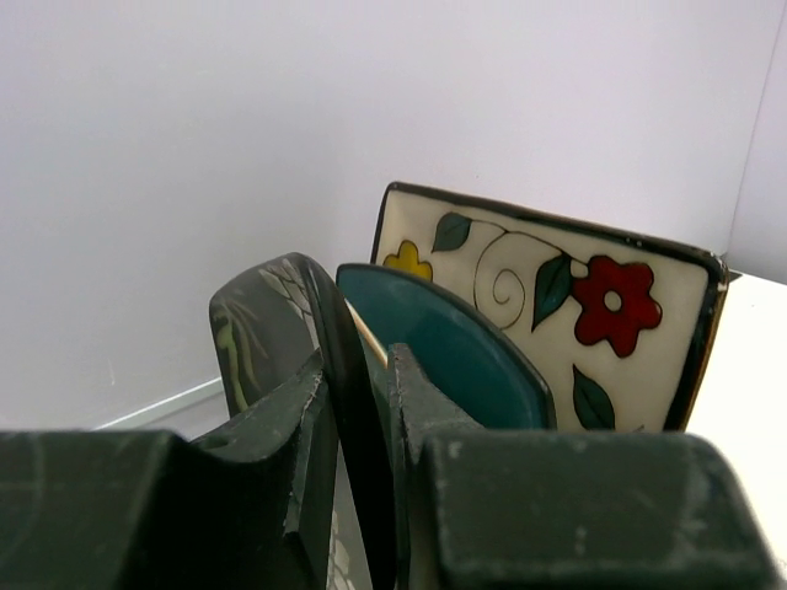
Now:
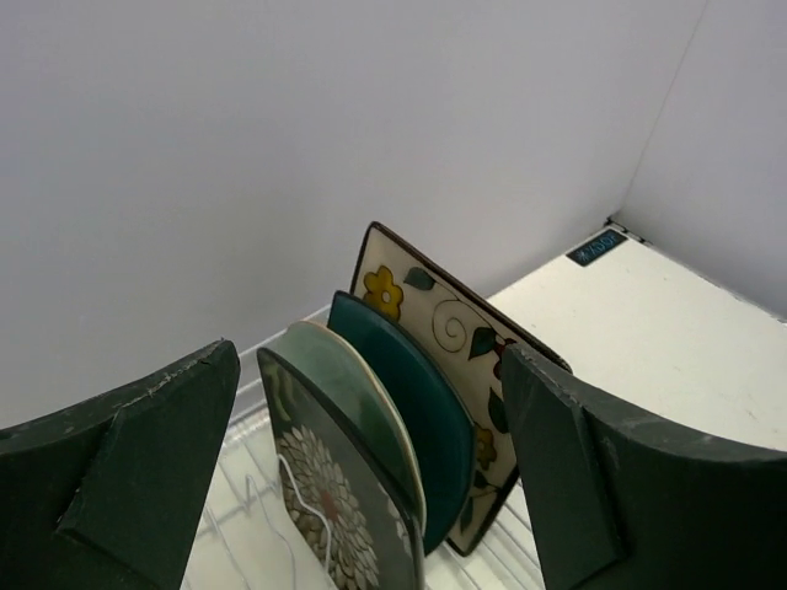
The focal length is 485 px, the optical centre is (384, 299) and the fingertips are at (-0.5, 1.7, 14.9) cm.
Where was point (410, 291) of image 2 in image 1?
[440, 261]
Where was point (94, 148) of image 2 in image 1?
out of view
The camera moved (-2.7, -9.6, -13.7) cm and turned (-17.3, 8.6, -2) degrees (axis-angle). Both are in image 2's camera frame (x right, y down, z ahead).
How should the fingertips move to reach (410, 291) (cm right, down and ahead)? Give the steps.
In image 1: (440, 261)
Lens distortion: small
Without the rotation = (440, 261) rotated by (17.3, -8.6, 2) degrees = (372, 107)
Disparity in y = 107 - 291 = -184 px
Pixels from centre = 107 - 299 = -192 px
Depth = (focal length * move down - pixels from centre * move ahead) / disparity = (485 * (-9.6) - (-192) * (-13.7)) / (-184) = (-4656 - 2630.4) / (-184) = -7286.4 / (-184) = 39.6 cm
Right of the camera = (x - centre x) * depth / focal length = (410 - 384) * 39.6 / 485 = 2.1 cm
Down from the camera = (y - centre y) * depth / focal length = (291 - 299) * 39.6 / 485 = -0.7 cm
Offset = (right, down, depth) - fingertips = (2.1, -0.7, 39.6) - (-0.5, 1.7, 14.9) = (2.6, -2.4, 24.7) cm
Is that point where the fingertips would close? no
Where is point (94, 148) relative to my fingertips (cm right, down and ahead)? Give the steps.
In image 1: out of view, so can't triangulate
Estimated depth: about 27.7 cm
Right of the camera: about -16.8 cm
Down from the camera: about -8.8 cm
Offset = (right, down, depth) - fingertips = (-16.8, -8.8, 27.7) - (-0.5, 1.7, 14.9) = (-16.3, -10.5, 12.8) cm
Is that point where the fingertips would close? no
